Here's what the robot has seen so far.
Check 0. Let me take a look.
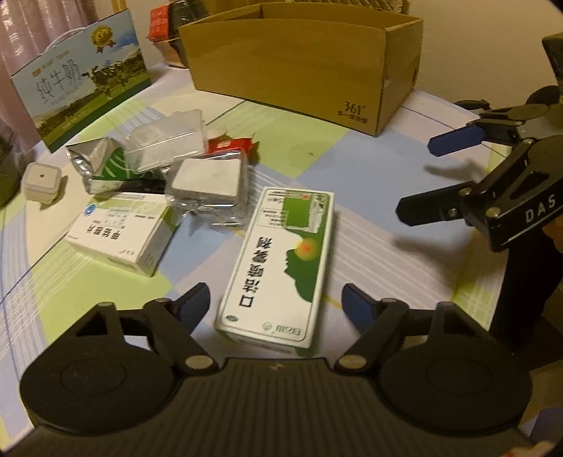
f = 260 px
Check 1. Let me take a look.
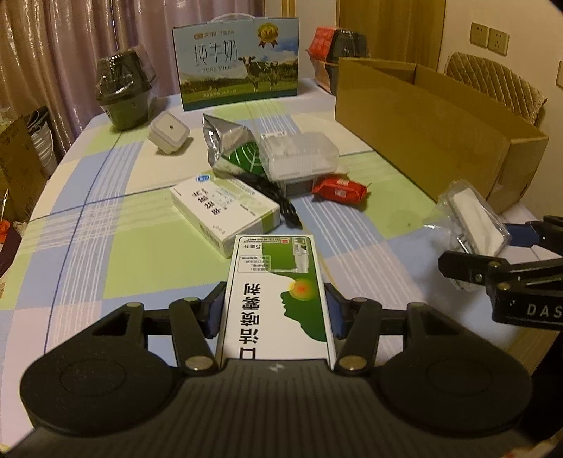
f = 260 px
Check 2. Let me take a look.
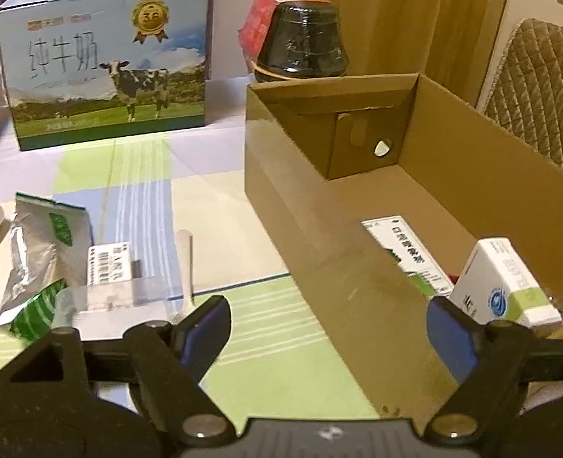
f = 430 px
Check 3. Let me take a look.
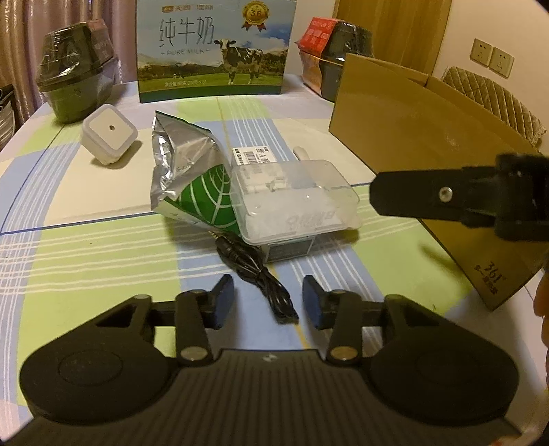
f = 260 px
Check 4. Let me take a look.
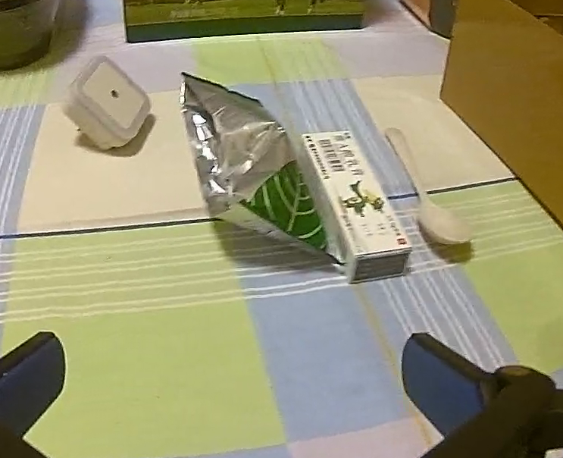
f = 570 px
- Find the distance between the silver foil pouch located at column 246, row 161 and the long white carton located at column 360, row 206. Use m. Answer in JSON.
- {"result_m": 0.079}
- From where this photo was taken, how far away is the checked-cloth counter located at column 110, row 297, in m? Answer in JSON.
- {"result_m": 0.327}
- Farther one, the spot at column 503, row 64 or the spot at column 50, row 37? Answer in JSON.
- {"result": "spot at column 50, row 37"}
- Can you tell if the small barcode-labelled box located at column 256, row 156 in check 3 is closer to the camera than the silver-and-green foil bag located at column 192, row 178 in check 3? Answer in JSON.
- {"result": false}
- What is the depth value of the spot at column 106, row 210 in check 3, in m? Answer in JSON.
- {"result_m": 0.209}
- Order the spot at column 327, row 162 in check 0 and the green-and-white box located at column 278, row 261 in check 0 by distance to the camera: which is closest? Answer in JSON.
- {"result": "green-and-white box located at column 278, row 261 in check 0"}
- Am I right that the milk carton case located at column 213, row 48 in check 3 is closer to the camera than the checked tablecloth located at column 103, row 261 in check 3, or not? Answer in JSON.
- {"result": false}
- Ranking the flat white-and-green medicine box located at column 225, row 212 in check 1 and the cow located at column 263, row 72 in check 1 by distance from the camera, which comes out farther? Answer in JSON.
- {"result": "cow"}
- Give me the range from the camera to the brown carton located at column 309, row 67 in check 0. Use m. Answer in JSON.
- {"result_m": 0.260}
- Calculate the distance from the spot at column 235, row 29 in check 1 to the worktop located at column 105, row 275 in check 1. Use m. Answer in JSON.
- {"result_m": 0.509}
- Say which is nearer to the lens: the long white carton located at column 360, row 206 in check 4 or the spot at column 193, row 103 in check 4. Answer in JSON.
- {"result": "long white carton located at column 360, row 206 in check 4"}
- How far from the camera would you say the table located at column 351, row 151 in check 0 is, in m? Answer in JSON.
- {"result_m": 0.268}
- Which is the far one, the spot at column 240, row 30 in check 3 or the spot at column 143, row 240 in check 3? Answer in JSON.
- {"result": "spot at column 240, row 30 in check 3"}
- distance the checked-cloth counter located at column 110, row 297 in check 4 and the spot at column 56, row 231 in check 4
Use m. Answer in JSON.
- {"result_m": 0.073}
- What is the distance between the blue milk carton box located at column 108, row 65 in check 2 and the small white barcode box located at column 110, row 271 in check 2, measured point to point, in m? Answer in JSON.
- {"result_m": 0.282}
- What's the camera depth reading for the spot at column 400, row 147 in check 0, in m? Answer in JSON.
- {"result_m": 0.267}
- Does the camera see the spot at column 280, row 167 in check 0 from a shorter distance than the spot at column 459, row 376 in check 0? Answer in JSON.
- {"result": false}
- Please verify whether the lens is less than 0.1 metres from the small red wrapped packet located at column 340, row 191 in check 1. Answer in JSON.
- {"result": false}
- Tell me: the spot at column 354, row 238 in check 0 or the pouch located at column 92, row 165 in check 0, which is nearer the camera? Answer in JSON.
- {"result": "spot at column 354, row 238 in check 0"}
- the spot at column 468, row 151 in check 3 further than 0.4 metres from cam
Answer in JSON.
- {"result": false}
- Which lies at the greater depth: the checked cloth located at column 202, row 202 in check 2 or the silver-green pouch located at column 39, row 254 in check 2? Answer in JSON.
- {"result": "checked cloth"}
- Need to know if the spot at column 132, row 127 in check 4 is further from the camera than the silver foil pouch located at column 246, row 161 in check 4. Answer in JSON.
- {"result": true}
